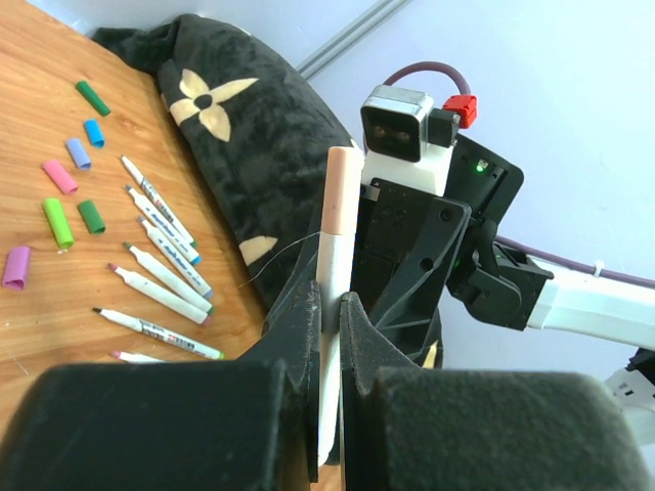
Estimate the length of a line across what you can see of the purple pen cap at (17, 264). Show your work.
True span ≈ 3.0 cm
Opposite edges: (12, 289), (21, 247)
Span in the image = √((21 − 12)² + (289 − 247)²) = 43 px
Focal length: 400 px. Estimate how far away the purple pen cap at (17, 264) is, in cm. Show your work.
Depth = focal length × true span ÷ span in the image = 400 × 3.0 ÷ 43 = 27.9 cm
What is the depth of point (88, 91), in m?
0.456
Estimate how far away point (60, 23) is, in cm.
50.2
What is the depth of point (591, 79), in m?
0.717
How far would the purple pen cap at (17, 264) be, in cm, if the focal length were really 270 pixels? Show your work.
Depth = focal length × true span ÷ span in the image = 270 × 3.0 ÷ 43 = 18.8 cm
